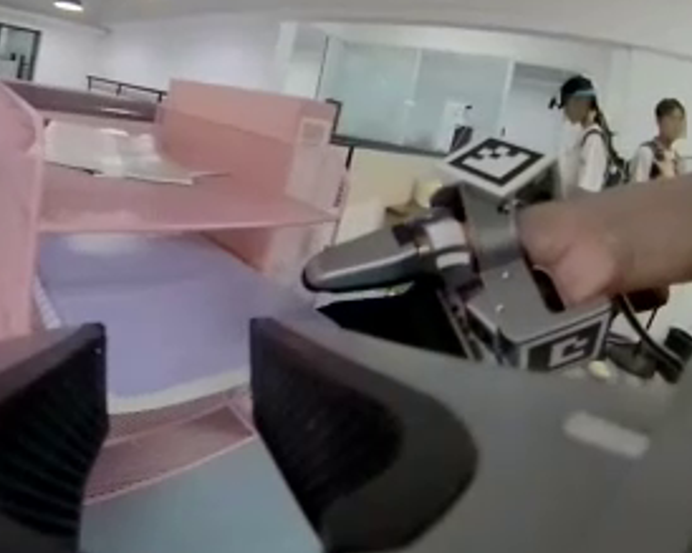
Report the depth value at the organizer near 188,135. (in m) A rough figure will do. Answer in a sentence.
The camera depth at the organizer near 188,135 is 0.4 meters.
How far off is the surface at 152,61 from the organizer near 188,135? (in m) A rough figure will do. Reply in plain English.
Straight-line distance, the organizer near 188,135 to the surface at 152,61: 5.8 meters.
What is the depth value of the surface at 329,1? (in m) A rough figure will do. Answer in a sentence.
In camera coordinates, the surface at 329,1 has a depth of 3.4 meters.
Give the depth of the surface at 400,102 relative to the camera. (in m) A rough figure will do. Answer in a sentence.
In this image, the depth of the surface at 400,102 is roughly 5.2 meters.
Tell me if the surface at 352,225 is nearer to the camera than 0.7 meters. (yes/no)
No
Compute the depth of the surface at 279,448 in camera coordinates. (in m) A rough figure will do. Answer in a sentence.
Seen from the camera, the surface at 279,448 lies at a depth of 0.1 meters.
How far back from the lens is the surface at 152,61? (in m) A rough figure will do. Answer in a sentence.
From where the picture was taken, the surface at 152,61 is about 4.6 meters away.
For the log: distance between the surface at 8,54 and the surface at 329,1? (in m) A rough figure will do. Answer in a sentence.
The segment joining the surface at 8,54 and the surface at 329,1 has a length of 5.1 meters.
